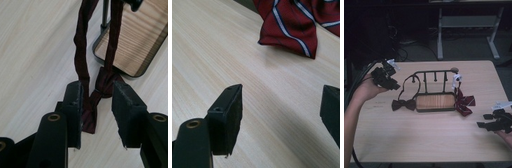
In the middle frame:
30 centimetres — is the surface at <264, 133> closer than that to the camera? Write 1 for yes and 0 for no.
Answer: 1
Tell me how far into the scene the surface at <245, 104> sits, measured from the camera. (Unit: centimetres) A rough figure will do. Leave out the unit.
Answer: 15
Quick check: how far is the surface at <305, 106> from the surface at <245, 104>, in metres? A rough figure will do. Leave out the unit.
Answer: 0.06
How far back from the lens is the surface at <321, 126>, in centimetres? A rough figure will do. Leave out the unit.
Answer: 13
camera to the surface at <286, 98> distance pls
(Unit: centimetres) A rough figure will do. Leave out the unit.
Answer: 14
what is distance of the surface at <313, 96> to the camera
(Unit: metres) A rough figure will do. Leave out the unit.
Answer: 0.14
